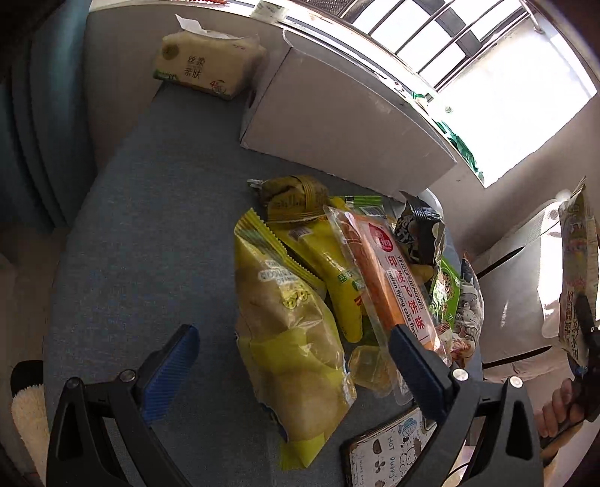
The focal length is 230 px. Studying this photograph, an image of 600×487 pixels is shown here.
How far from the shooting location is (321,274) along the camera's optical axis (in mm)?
178

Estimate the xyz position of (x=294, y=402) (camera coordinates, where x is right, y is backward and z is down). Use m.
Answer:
(-0.001, -0.076, 0.055)

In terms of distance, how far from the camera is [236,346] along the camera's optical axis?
136 millimetres

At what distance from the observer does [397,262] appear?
0.580 feet

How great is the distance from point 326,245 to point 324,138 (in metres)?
0.122

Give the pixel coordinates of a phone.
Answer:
(390, 450)

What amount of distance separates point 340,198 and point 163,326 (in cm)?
19.3

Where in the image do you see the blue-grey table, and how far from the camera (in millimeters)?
(149, 224), 140 millimeters

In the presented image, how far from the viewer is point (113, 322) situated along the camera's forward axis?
103mm

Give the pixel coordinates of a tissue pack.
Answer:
(206, 67)

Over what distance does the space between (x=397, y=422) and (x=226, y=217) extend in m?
0.233

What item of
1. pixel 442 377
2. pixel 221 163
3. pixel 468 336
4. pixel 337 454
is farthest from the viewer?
pixel 468 336

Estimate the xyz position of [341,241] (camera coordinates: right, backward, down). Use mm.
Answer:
(35, -174, -14)

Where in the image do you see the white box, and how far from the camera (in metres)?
(337, 124), 0.201 metres

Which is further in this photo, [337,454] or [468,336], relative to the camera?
[468,336]

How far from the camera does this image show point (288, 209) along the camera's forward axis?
0.172 metres

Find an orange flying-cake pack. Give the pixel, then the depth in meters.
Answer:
[390, 277], 0.162 meters

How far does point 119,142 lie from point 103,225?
96mm

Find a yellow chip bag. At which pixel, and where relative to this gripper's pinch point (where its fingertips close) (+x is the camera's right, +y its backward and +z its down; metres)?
(284,299), offset (-0.004, 0.036, -0.018)

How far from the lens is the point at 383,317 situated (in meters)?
0.144

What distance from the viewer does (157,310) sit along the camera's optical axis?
0.396 feet

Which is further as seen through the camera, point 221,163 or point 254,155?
point 254,155

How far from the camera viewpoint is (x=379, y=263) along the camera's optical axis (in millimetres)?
164
